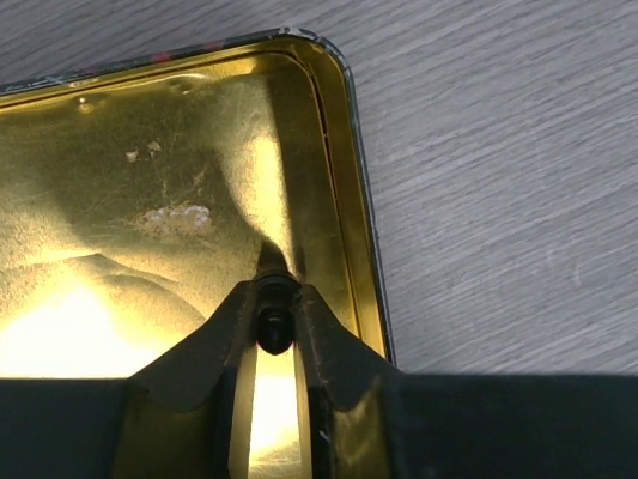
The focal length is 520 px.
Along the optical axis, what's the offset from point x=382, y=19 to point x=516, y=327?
roughly 3.2 cm
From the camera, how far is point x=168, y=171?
roughly 15.4 cm
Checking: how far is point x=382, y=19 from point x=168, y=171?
roughly 7.8 cm
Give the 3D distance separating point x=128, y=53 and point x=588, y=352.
roughly 18.5 cm
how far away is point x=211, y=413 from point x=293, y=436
roughly 13.1 cm
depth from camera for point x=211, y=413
roughly 6.0 cm
